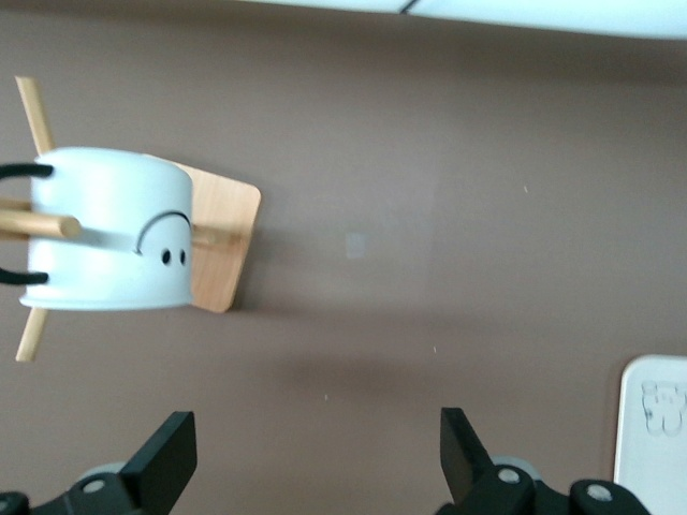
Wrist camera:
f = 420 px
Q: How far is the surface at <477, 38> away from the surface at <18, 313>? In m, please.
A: 0.666
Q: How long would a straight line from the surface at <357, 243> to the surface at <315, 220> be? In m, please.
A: 0.059
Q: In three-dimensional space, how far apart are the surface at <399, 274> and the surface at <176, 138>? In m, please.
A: 0.322
